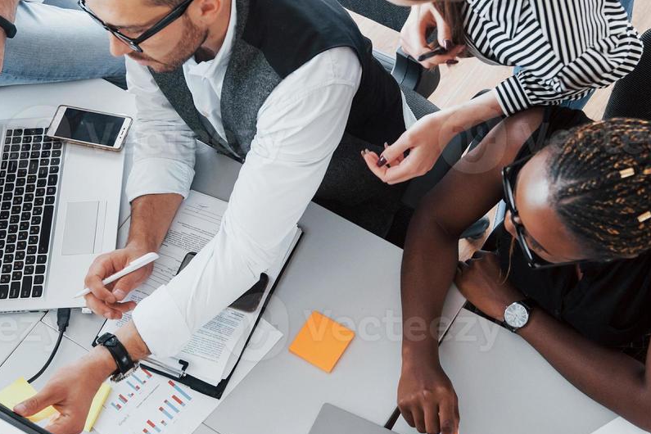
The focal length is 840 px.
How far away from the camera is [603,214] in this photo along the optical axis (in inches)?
51.8

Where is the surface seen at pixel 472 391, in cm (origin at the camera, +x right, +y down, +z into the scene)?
(26, 31, 154)

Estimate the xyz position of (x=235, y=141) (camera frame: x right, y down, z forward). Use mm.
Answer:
(-192, -162, 1778)

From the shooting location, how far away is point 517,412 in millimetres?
1523

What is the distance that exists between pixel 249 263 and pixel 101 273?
296 mm

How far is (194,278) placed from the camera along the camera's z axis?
1520 mm

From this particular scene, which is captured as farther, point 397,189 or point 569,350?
point 397,189

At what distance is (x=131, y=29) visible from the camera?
145 cm

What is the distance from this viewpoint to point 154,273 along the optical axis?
5.45 ft

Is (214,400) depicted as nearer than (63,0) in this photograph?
Yes

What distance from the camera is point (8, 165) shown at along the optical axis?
177 centimetres

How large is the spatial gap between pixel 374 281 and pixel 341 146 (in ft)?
1.05

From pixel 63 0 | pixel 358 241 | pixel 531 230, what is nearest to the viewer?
pixel 531 230

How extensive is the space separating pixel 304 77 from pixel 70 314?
65 cm

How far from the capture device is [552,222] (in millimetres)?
1377

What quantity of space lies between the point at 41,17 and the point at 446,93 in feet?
4.58

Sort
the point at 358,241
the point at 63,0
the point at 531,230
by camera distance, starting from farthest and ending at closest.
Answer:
1. the point at 63,0
2. the point at 358,241
3. the point at 531,230

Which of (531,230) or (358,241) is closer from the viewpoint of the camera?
(531,230)

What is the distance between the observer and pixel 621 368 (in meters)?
1.50

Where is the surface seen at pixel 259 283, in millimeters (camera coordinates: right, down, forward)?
(-128, 127, 1618)

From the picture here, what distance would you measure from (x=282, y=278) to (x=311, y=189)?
0.67 feet

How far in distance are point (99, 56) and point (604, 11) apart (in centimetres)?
121

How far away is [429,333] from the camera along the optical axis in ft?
5.11
